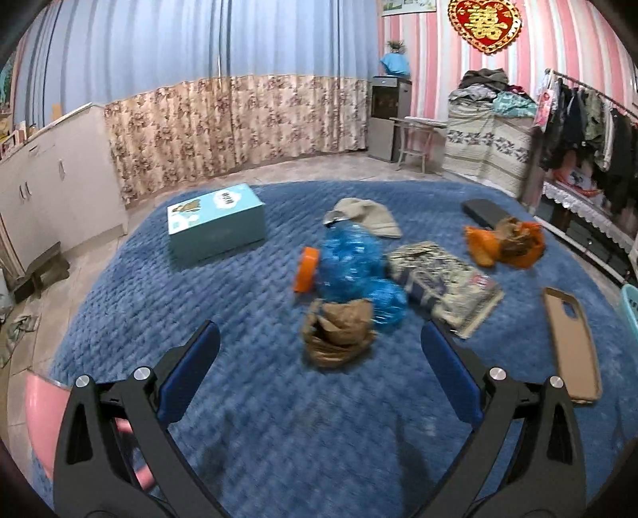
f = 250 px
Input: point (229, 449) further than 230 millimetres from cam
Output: no
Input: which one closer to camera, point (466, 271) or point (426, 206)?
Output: point (466, 271)
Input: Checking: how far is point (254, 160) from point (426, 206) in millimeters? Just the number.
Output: 2291
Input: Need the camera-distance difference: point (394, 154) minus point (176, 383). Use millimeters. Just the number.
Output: 2499
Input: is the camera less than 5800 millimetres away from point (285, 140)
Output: yes
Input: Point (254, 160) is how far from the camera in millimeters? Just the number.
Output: 2312
